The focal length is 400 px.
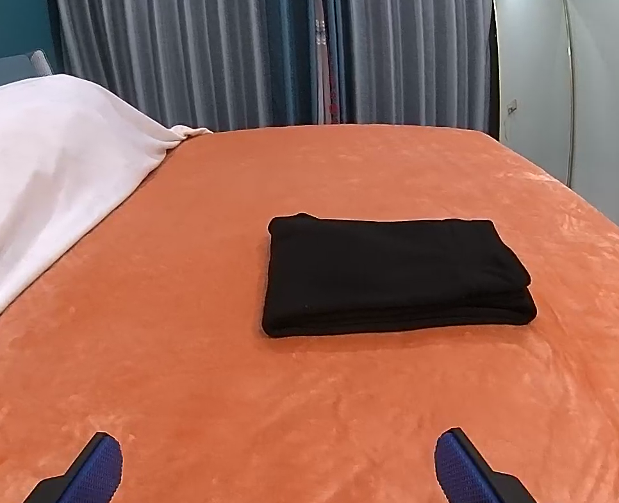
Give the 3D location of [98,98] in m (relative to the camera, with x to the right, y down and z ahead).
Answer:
(-0.573, -0.460, 0.949)

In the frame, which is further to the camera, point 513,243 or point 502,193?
point 502,193

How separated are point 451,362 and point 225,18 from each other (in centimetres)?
198.0

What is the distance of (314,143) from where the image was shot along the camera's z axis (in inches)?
48.31

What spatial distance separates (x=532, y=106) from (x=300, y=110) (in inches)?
61.79

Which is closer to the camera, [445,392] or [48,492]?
[48,492]

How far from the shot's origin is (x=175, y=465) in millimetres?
260

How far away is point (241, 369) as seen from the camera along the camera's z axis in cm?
35.9

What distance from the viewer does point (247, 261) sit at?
1.817ft

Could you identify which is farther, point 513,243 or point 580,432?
point 513,243

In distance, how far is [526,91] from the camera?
2.269 m

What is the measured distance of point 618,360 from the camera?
0.333m

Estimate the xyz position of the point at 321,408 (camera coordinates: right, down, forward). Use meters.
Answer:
(0.012, 0.130, 0.312)

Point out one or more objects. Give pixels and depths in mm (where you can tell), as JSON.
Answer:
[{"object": "leaning mirror", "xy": [534, 75]}, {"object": "orange bed cover", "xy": [213, 409], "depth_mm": 314}, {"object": "white sheet", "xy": [21, 204], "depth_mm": 590}]

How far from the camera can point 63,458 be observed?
0.844 ft

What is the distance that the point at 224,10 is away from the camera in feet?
5.639

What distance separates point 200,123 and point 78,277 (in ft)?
5.359

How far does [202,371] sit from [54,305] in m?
0.296
